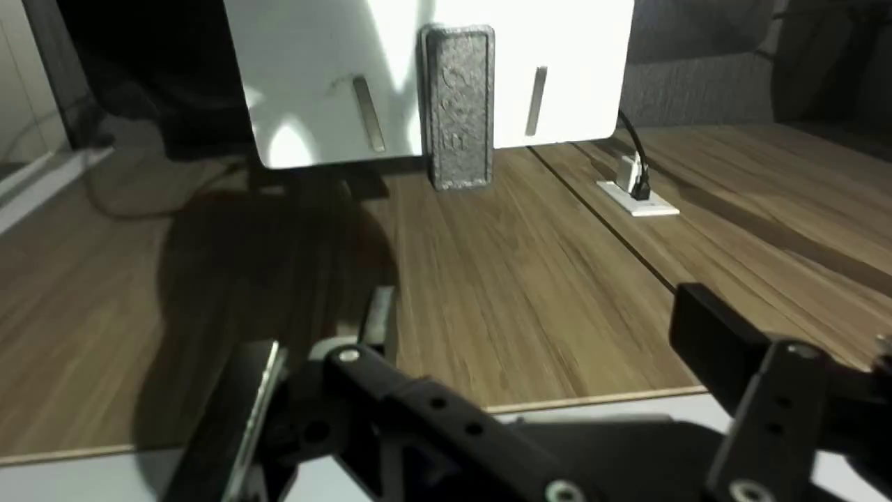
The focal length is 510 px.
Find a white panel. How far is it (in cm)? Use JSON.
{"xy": [306, 77], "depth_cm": 39.0}
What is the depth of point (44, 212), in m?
0.877
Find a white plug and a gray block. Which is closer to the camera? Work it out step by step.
White plug: pixel (626, 172), depth ≈ 87.7 cm
Gray block: pixel (459, 108), depth ≈ 39.2 cm
Compare the depths: 39.2 < 87.7
Answer: gray block
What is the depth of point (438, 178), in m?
0.414
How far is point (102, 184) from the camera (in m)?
0.988
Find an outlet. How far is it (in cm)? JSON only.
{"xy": [655, 207], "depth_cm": 83.8}
